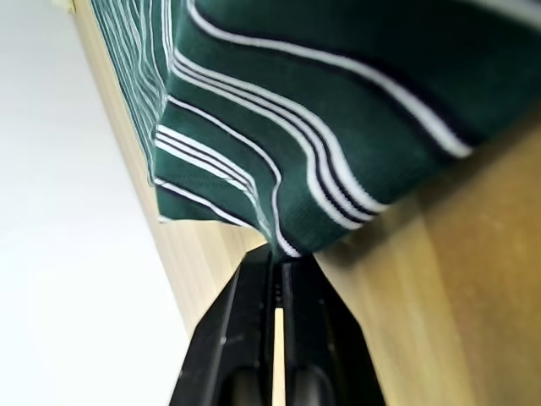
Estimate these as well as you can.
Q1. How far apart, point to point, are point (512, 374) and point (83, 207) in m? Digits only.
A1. 0.700

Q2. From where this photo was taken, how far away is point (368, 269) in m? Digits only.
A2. 0.086

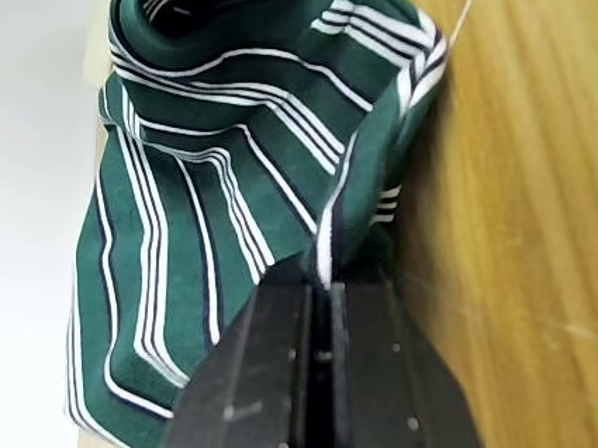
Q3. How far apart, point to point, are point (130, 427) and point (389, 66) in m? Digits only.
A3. 0.133

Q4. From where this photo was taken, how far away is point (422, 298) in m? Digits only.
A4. 0.105

